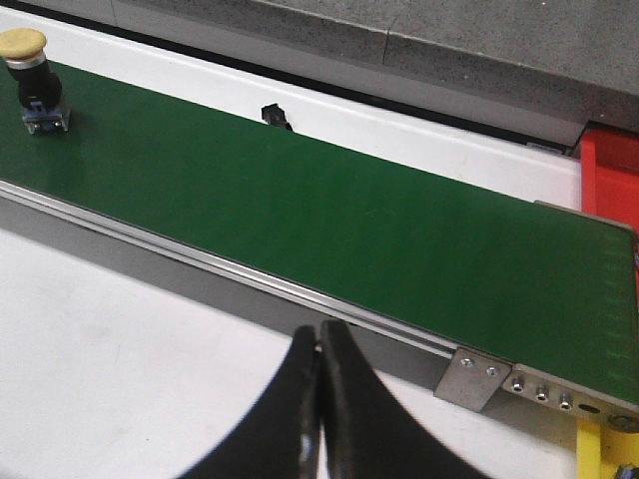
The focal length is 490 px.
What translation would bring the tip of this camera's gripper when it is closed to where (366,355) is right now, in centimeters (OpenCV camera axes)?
(3.5, 6.3, 25.1)

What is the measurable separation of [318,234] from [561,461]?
222mm

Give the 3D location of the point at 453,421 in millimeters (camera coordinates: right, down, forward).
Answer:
(95, 134, 342)

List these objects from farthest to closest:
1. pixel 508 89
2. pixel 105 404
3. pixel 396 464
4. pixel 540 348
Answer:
1. pixel 508 89
2. pixel 105 404
3. pixel 540 348
4. pixel 396 464

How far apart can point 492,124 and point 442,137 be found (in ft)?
0.19

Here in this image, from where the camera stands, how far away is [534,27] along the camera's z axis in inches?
21.30

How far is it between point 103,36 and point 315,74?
293 millimetres

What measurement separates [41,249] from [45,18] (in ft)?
1.39

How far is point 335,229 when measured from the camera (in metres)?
0.36

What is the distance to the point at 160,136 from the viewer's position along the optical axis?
1.366ft

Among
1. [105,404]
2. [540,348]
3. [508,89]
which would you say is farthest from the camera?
[508,89]

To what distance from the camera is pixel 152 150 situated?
40.3cm

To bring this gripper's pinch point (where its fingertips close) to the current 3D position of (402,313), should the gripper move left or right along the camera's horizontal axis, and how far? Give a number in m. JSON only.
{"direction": "right", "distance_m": 0.052}

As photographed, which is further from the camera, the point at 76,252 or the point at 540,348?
the point at 76,252

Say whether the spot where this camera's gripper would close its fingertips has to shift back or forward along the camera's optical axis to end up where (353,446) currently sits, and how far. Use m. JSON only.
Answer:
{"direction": "back", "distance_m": 0.049}

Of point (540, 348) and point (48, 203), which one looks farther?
point (48, 203)

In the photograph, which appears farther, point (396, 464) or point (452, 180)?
point (452, 180)

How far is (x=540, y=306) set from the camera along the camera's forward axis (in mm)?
327

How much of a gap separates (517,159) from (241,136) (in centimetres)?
30.6

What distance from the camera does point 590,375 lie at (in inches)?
11.64

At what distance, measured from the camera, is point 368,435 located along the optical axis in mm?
69

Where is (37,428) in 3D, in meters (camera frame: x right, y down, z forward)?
(-0.181, 0.130, 0.322)

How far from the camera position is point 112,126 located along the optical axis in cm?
42.0

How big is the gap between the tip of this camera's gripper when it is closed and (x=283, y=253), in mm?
226

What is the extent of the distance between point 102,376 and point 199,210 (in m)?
0.13

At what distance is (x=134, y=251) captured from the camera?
1.357 ft

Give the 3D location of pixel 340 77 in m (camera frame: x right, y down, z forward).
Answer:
(0.029, -0.178, 0.582)
